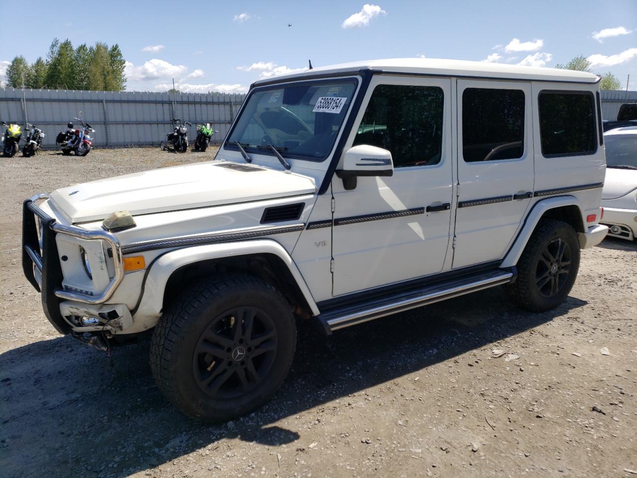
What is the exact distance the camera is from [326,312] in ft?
11.5

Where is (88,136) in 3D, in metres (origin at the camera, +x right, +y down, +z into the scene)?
(-8.19, -3.64, 17.83)

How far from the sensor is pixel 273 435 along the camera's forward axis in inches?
122

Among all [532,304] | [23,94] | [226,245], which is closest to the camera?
[226,245]

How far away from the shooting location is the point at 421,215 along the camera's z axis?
3799 mm

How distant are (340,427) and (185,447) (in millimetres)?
951

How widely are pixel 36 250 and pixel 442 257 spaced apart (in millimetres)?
3017

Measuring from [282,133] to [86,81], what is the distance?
217 ft

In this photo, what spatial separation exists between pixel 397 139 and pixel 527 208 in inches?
63.6

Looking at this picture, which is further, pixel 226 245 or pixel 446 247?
pixel 446 247

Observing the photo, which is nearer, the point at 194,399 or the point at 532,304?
the point at 194,399

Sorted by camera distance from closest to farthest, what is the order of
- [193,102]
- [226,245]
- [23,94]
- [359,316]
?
[226,245], [359,316], [23,94], [193,102]

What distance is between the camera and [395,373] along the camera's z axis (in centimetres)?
383

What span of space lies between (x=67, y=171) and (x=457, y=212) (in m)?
13.3

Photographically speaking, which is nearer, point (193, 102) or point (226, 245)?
point (226, 245)

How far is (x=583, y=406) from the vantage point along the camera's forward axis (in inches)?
135

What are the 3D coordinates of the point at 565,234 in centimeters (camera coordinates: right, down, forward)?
(240, -5, 486)

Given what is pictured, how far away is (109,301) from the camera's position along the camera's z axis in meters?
2.75

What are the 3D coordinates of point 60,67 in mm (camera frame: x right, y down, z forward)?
(-31323, -20791, 60906)

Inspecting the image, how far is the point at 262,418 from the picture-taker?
10.7 feet

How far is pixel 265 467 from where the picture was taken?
2.82 metres

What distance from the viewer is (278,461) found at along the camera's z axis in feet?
9.42

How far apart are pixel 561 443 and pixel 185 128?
1951cm
